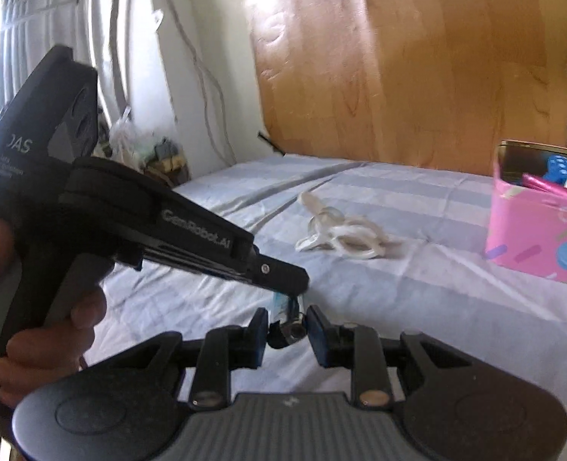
please estimate depth for the spot at pixel (229, 150)
(Unit: centimetres) Answer in a sentence.
The range from the camera to the spot at pixel (229, 150) is 86.4 centimetres.
Distance between the spot at pixel (267, 242) and the spot at pixel (125, 327) please
(Unit: centimetres) Answer in a sentence.
The estimated distance from the spot at pixel (125, 327) to the spot at pixel (267, 242) is 17.2 centimetres.
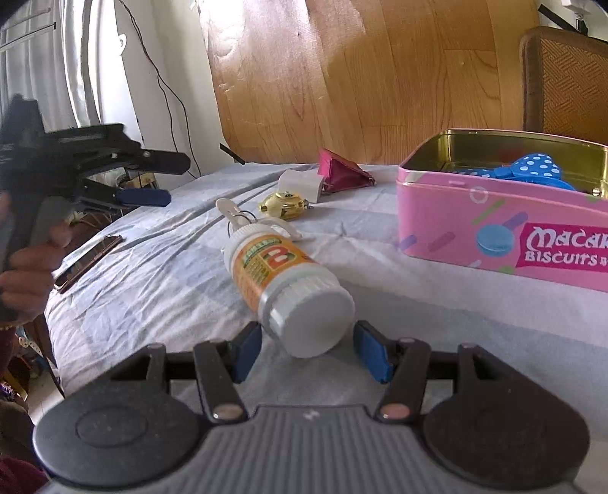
please estimate depth for the spot at pixel (443, 263)
(Unit: centimetres) Answer in a sentence.
The range from the camera to the spot at pixel (443, 263) is 19.7 centimetres.
Distance between the spot at pixel (154, 165) and the spot at pixel (443, 263) please
(Unit: centimetres) Answer in a sentence.
The estimated distance from the spot at pixel (443, 263) to the spot at pixel (154, 165) is 21.4 centimetres.
